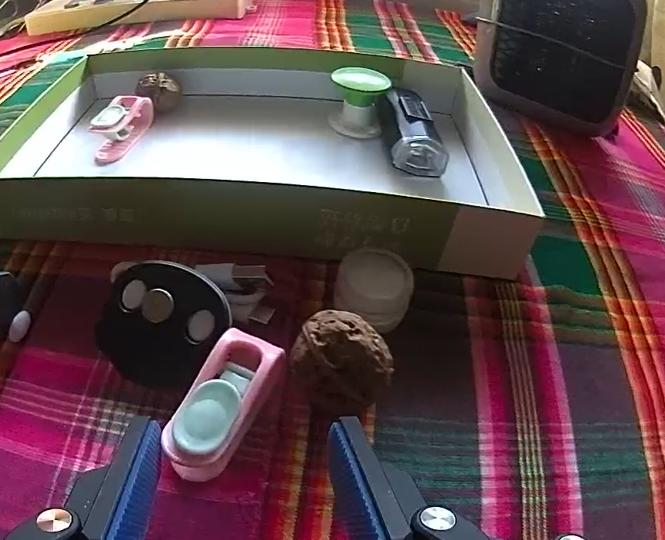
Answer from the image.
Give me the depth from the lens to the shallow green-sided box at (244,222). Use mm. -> The camera is 174 mm from the shallow green-sided box at (244,222).
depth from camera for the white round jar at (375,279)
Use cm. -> 16 cm.
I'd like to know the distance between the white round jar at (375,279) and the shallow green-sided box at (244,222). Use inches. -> About 2 in.
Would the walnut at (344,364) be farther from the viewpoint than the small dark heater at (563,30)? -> no
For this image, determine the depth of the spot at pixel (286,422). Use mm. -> That's 141 mm.
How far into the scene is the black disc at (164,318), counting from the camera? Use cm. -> It's 14 cm away.
